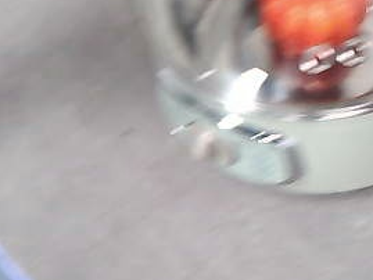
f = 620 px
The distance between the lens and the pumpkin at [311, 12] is 45.1 cm.
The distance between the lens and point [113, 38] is 61.3 cm.
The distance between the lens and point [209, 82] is 41.1 cm.
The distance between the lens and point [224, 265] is 48.5 cm.
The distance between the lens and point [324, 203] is 49.3 cm.
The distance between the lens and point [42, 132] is 57.8 cm.
